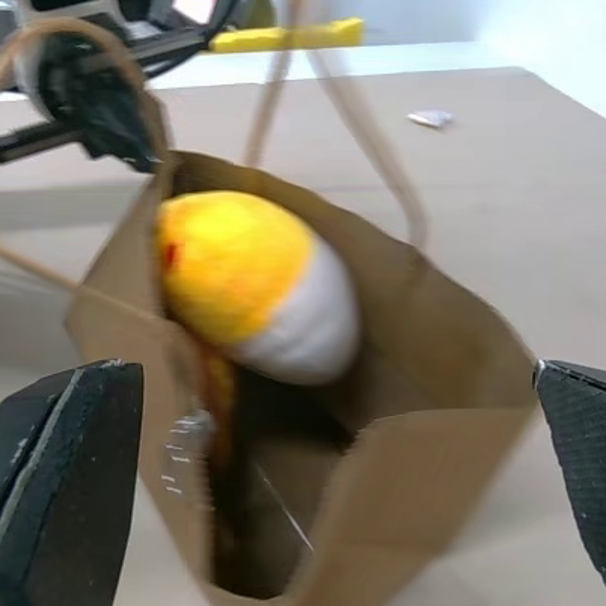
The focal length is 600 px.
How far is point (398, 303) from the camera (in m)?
0.261
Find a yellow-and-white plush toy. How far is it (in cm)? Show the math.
Pixel: (254, 281)
Opposite edges: (158, 234), (359, 335)
Size in the image = sqrt((359 - 158)^2 + (335 - 234)^2) = 225 px
Physical size ≈ 9.7 cm
Distance = focal length * physical size / size in the image = 600 * 9.7 / 225 = 25.9 cm
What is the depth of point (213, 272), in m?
0.234
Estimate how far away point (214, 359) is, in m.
0.258
